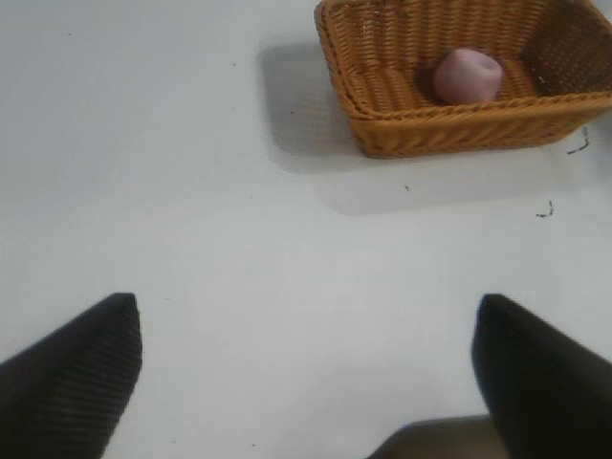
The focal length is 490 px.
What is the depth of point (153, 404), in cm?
31.3
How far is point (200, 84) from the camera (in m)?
0.492
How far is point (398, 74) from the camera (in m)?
0.501
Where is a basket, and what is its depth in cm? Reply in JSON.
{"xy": [459, 111], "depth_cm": 36.8}
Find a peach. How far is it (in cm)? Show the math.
Location: (467, 76)
Edges: (433, 76), (503, 76)
Apparent span = 503 - 433 = 70 px
Real span ≈ 6.3 cm
Depth = focal length · real span / apparent span = 490 · 6.3 / 70 = 44.1 cm
